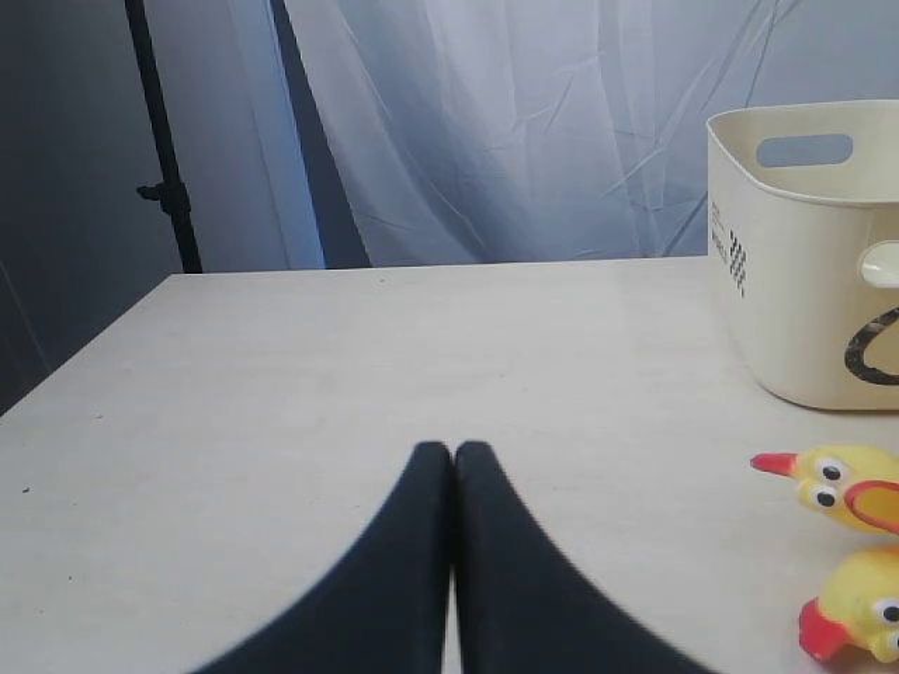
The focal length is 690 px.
What depth would a depth sensor at the camera report for the heads near [843, 485] in centimetres? Just the number.
=> 28.5
lateral offset of the heads near [843, 485] from the gripper fingers in centimetres? Just the number. Count right as positive.
=> +16.0
